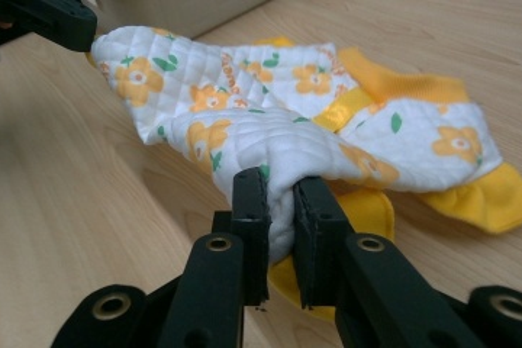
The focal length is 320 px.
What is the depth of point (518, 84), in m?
0.238
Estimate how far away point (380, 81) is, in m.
0.210
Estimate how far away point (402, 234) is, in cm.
17.7
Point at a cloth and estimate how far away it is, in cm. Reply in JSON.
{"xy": [284, 126], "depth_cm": 13.2}
